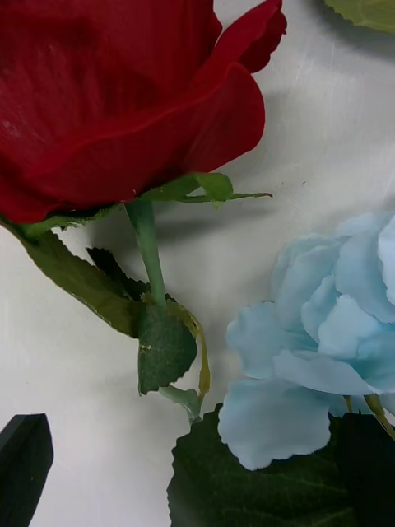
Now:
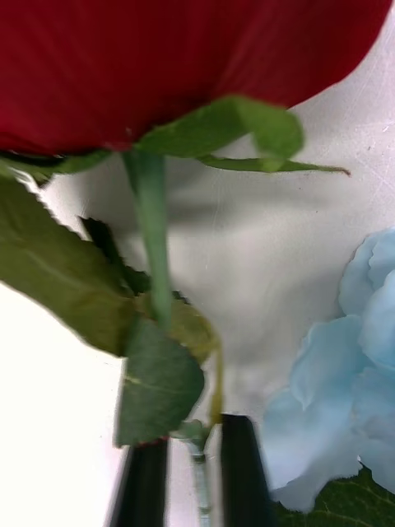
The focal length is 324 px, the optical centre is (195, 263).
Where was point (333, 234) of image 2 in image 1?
[262, 242]
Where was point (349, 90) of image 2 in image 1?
[265, 145]
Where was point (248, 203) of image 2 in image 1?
[200, 222]
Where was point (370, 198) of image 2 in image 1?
[286, 217]
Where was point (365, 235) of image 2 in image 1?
[285, 242]
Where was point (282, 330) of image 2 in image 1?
[231, 315]
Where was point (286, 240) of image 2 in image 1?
[229, 248]
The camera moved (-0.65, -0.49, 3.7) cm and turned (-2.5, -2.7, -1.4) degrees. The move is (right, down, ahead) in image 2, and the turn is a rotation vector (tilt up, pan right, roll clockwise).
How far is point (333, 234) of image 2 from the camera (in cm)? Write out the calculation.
Same point in image 1: (262, 242)
Lens distortion: small
Without the rotation = (262, 242) rotated by (2.5, 2.7, 1.4) degrees = (279, 229)
Disparity in x = 279 - 333 = -54 px
Pixels from centre = 279 - 195 = 84 px
Depth = (focal length × move right - pixels from centre × move ahead) / disparity = (324 × (-0.65) - 84 × 3.7) / (-54) = (-210.6 - 310.8) / (-54) = -521.4 / (-54) = 9.7 cm
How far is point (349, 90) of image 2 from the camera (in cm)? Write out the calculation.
Same point in image 1: (265, 145)
Lens distortion: small
Without the rotation = (265, 145) rotated by (2.5, 2.7, 1.4) degrees = (286, 129)
Disparity in x = 286 - 349 = -63 px
Pixels from centre = 286 - 195 = 91 px
Depth = (focal length × move right - pixels from centre × move ahead) / disparity = (324 × (-0.65) - 91 × 3.7) / (-63) = (-210.6 - 336.7) / (-63) = -547.3 / (-63) = 8.7 cm
